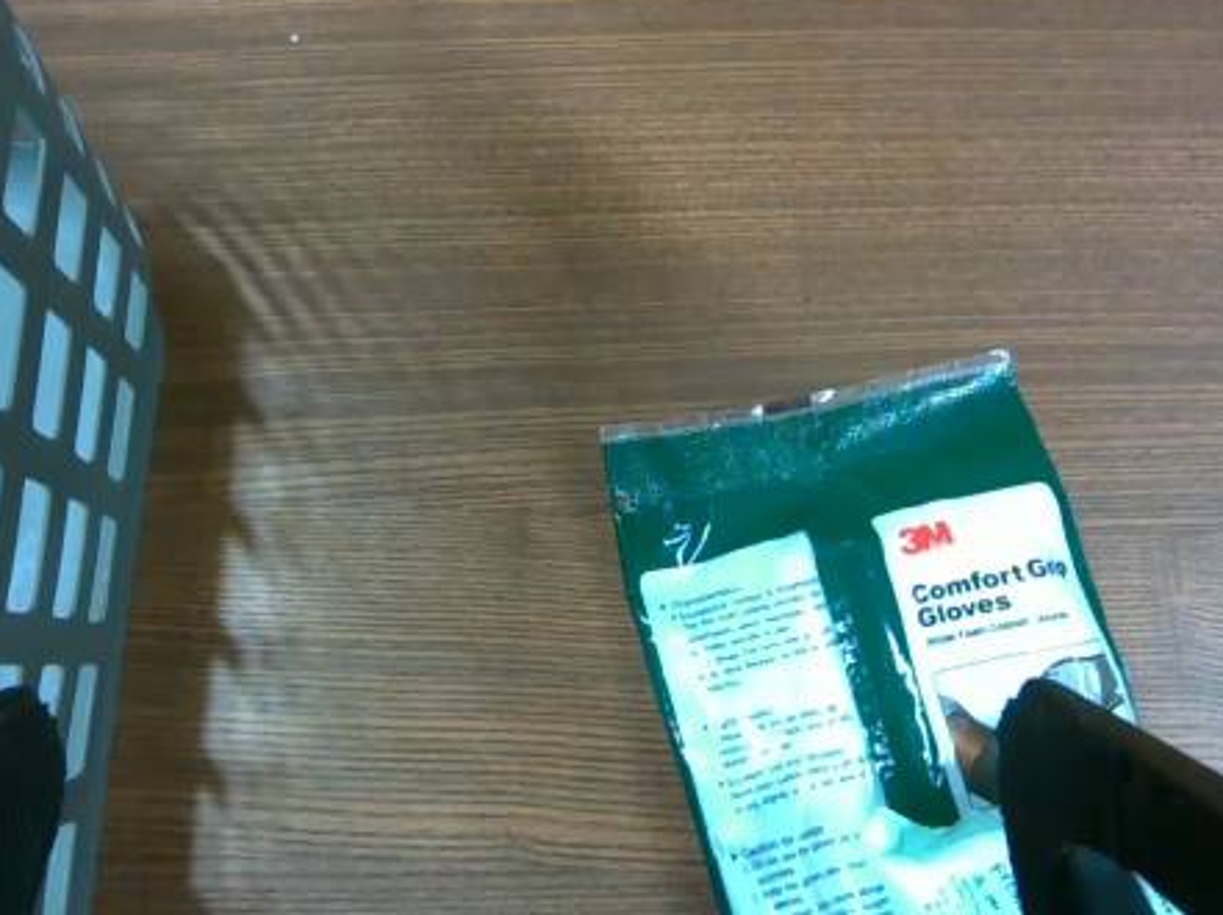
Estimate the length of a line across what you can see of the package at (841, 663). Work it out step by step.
Physical size ≈ 12.9 cm
Endpoints: (659, 699), (1100, 613)
Apparent size = √((1100 − 659)² + (699 − 613)²) = 449 px
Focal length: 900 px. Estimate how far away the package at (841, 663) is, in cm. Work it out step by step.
Depth = focal length × physical size ÷ apparent size = 900 × 12.9 ÷ 449 = 25.9 cm
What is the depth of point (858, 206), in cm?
30.9
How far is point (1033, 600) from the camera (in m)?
0.257
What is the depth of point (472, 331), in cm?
29.7
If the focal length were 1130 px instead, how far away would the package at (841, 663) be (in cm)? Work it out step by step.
Depth = focal length × physical size ÷ apparent size = 1130 × 12.9 ÷ 449 = 32.5 cm
